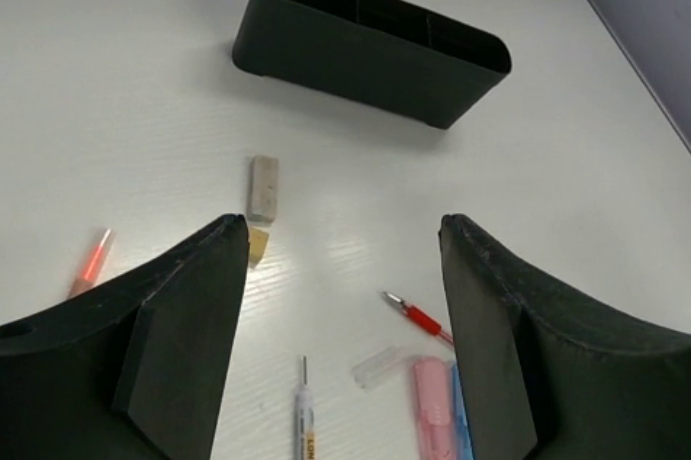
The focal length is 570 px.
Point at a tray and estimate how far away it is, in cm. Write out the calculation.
Pixel: (375, 60)
Edges: (246, 8), (492, 88)
Apparent size = √((492 − 246)² + (88 − 8)²) = 259 px
True size ≈ 22.7 cm
Depth = focal length × true size / apparent size = 570 × 22.7 / 259 = 50.0 cm
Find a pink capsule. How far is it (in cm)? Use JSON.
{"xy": [431, 437], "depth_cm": 40.5}
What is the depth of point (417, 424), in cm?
41.2
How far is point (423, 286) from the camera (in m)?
0.475
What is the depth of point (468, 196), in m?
0.550
